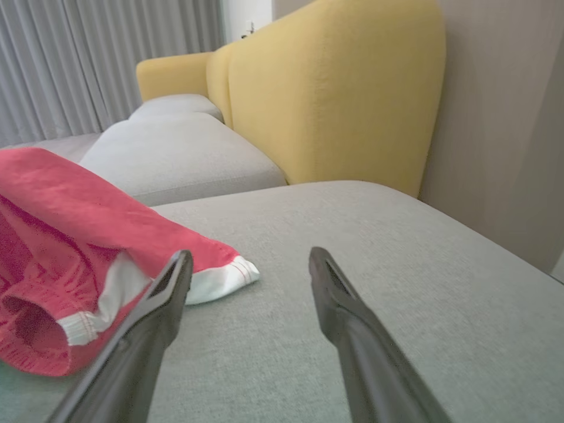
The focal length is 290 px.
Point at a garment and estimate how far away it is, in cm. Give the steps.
Pixel: (56, 250)
Edges: (30, 372), (122, 192)
Span in the image = √((122 - 30)² + (372 - 192)²) = 202 px
Real span ≈ 14.7 cm
Distance from the camera = focal length · real span / span in the image = 290 · 14.7 / 202 = 21.1 cm
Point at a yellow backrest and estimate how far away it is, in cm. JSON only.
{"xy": [336, 72], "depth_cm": 54.9}
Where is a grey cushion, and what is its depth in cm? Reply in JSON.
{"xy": [174, 157], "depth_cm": 73.8}
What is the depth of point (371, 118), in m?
0.594
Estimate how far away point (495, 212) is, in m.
0.570
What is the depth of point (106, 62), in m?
3.102
